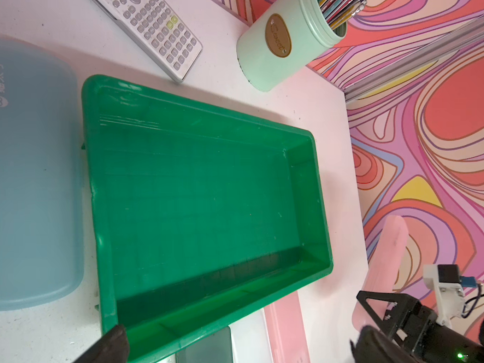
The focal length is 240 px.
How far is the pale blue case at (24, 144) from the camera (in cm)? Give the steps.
Real size ≈ 21.7 cm
Edges: (24, 43), (24, 307)
Size in pixels = 307 - 43 = 264 px
Distance from the camera = focal length · real size / size in pixels = 240 · 21.7 / 264 = 19.7 cm
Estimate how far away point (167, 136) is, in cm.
31.1
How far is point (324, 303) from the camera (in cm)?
50.4
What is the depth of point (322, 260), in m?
0.444
